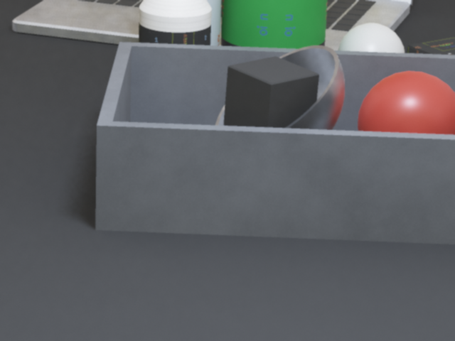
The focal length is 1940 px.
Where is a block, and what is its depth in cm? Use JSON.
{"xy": [268, 93], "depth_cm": 132.4}
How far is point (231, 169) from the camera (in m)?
1.300
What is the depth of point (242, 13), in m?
1.594
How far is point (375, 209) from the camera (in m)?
1.307
